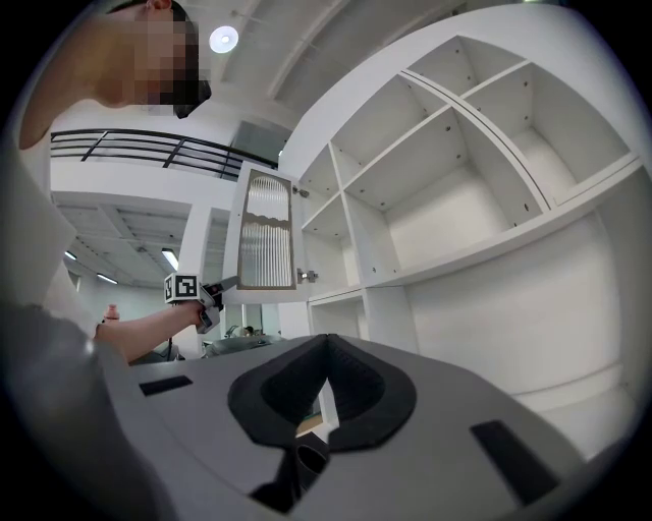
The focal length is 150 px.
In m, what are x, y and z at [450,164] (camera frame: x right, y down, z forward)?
(0.401, -0.304, 0.370)

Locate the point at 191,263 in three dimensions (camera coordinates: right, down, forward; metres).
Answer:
(-1.245, 0.047, 1.132)

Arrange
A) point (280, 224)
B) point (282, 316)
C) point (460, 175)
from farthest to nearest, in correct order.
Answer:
1. point (282, 316)
2. point (280, 224)
3. point (460, 175)

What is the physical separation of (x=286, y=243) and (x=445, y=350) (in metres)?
0.69

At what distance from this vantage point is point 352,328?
0.65 metres

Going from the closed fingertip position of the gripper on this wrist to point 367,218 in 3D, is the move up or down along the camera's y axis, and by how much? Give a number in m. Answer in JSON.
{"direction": "up", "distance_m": 0.188}

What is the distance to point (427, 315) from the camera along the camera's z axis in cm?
44.5

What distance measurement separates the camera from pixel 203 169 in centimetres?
162.4

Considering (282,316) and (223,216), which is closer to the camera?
(282,316)

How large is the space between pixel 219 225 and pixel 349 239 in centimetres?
217.3

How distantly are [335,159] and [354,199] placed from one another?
0.20 meters

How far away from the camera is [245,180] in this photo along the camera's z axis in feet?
1.92

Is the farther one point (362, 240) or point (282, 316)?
point (282, 316)

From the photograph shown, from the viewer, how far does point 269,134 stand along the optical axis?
9.626 ft

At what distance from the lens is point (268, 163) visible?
2.31 m

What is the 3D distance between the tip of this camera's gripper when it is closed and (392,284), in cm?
34.6

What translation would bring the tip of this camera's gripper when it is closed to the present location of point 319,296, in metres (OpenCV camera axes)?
(-0.019, 0.077, 0.398)

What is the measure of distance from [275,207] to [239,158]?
2362 mm

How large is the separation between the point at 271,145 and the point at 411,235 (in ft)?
13.99

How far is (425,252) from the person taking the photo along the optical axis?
0.47 m

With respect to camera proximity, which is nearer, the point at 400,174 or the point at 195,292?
the point at 195,292

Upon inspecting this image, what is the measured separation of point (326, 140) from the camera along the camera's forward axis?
42.65 inches

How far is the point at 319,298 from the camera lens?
507mm

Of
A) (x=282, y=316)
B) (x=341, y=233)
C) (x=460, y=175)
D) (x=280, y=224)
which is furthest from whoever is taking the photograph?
(x=282, y=316)

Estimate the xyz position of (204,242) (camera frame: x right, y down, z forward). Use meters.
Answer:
(-1.210, -0.151, 1.272)

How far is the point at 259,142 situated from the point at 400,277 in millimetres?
4429

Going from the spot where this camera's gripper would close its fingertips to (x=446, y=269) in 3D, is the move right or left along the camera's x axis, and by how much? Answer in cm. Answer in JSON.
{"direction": "right", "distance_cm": 29.0}
